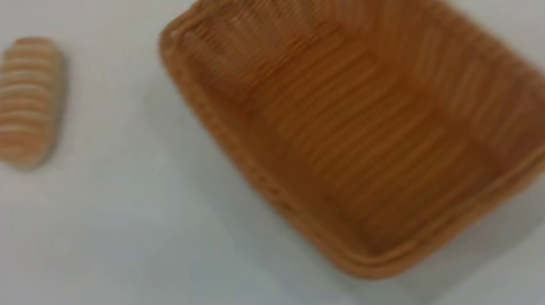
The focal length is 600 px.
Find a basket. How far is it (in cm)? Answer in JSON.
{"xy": [372, 125], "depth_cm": 51.2}
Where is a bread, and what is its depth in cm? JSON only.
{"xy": [29, 101], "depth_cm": 58.9}
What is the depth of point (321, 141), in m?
0.52
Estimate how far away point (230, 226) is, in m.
0.51
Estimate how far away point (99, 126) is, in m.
0.59
